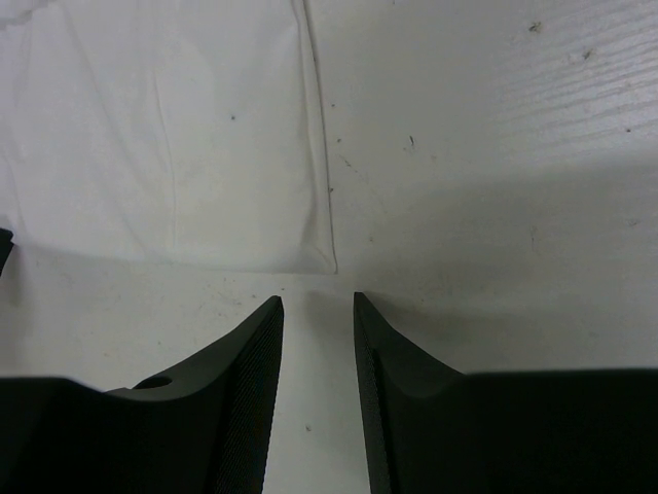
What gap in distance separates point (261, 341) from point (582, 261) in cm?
9.1

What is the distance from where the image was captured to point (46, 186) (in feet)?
0.95

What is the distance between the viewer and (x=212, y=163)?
0.18 meters

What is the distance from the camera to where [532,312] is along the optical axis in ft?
0.39

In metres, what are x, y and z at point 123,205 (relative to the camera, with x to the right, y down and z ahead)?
(-0.120, -0.026, 0.234)

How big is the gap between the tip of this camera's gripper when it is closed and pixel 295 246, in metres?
0.03

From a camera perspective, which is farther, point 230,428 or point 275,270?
point 275,270

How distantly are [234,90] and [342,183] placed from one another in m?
0.07

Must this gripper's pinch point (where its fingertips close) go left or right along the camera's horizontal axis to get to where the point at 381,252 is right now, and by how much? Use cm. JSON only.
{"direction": "right", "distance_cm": 2.3}

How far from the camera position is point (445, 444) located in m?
0.05

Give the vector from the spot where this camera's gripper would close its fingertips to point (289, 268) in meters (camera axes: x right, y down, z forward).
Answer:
(-0.012, -0.012, 0.019)

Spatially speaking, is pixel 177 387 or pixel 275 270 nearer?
pixel 177 387

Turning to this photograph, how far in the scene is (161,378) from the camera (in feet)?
0.26

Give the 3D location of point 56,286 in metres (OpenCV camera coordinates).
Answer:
(-0.215, 0.028, 0.313)

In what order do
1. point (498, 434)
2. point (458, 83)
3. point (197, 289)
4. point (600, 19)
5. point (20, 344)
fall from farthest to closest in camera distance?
1. point (20, 344)
2. point (197, 289)
3. point (458, 83)
4. point (600, 19)
5. point (498, 434)

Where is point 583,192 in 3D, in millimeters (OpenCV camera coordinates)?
(66, -15, 105)

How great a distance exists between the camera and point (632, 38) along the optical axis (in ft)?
0.31

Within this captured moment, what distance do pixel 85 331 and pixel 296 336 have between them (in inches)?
8.20

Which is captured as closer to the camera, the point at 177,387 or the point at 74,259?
the point at 177,387

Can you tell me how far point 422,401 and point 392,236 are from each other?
0.10 m

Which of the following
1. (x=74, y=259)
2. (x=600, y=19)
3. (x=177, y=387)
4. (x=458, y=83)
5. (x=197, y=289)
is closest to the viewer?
(x=177, y=387)

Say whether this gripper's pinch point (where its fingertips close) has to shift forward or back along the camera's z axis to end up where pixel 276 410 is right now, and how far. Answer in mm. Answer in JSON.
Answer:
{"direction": "forward", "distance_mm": 40}

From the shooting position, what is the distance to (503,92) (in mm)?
111

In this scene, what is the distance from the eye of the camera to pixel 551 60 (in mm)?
104

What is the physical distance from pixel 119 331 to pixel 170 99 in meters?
0.16

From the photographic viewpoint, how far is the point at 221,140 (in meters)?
0.18

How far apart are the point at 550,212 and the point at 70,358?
1.171 ft
